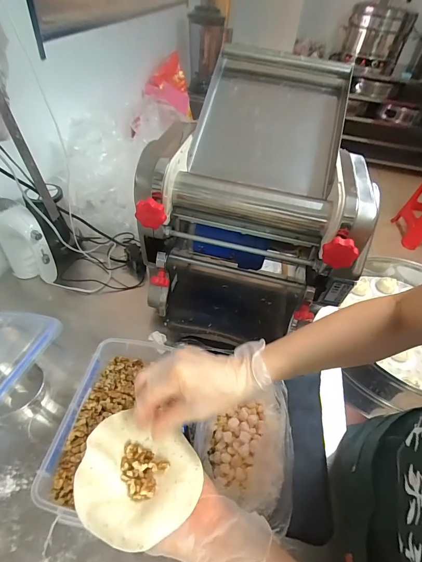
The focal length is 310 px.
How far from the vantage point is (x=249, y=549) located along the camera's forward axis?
278 mm

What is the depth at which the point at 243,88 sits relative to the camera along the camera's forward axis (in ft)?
1.982

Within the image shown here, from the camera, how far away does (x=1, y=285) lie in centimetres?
72.6

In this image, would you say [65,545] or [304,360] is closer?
[304,360]

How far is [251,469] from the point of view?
480mm

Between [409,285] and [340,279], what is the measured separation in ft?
2.575

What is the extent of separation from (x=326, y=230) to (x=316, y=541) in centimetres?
45.3

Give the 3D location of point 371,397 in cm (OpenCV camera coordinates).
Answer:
(45.2, 32.8, 87.3)

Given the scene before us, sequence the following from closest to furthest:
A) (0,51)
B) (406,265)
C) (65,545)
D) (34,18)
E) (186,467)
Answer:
(186,467) < (65,545) < (0,51) < (34,18) < (406,265)

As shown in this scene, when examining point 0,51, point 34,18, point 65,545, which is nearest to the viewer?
point 65,545

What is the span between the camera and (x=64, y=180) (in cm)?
78.4

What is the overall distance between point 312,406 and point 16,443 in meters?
0.504

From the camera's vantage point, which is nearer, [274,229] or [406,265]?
[274,229]

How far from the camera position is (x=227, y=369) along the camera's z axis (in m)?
0.335

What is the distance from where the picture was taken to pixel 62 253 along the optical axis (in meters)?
0.773

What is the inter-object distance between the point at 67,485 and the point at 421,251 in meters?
2.499

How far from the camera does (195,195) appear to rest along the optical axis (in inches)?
19.33

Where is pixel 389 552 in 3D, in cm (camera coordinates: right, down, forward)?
(17.9, 27.3, 31.2)

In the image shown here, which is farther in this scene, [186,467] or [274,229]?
[274,229]

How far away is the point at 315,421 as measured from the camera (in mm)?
558

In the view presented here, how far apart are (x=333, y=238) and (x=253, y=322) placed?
1.132ft

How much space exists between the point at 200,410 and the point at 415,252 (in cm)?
241.6

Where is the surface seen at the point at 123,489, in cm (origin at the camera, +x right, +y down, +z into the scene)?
(-9.1, 21.8, 32.4)
